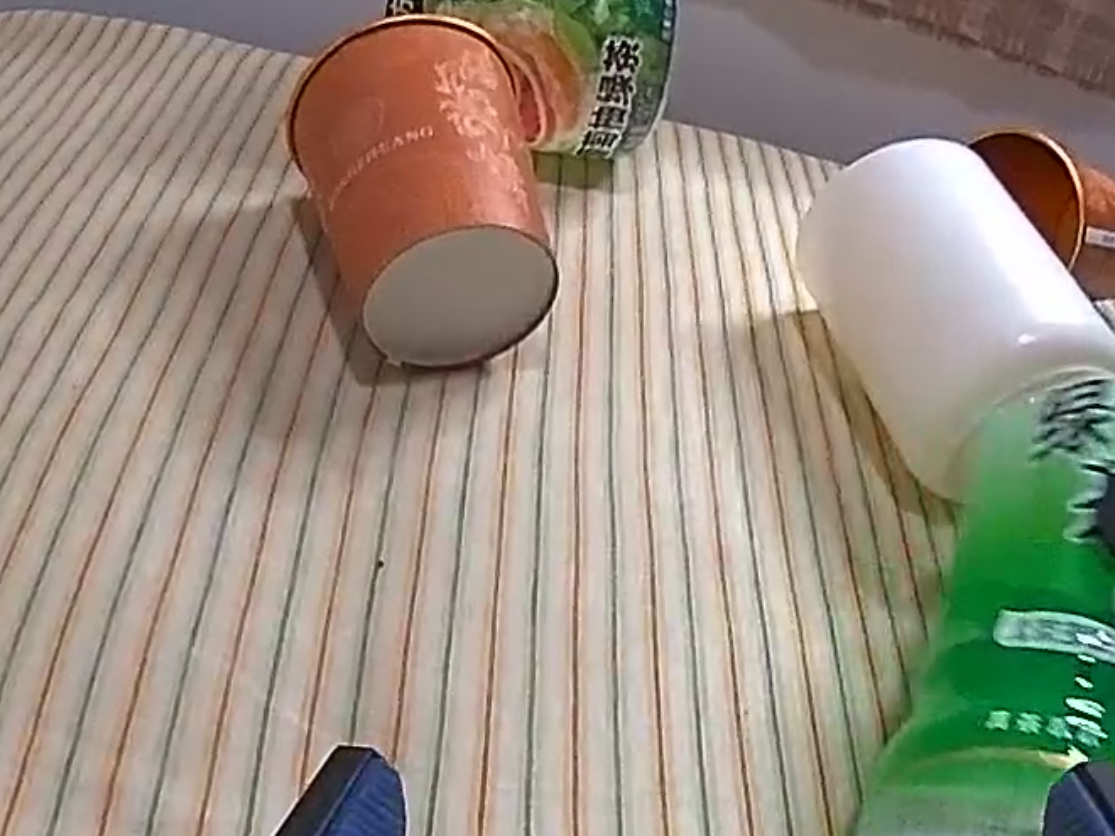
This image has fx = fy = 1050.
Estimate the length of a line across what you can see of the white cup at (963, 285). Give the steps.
Physical span ≈ 7.0 cm
Endpoints: (848, 372), (1036, 231)
Span in the image = √((1036 - 848)² + (372 - 231)²) = 235 px
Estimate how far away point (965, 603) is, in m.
0.200
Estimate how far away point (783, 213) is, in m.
0.394
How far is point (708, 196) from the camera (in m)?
0.384
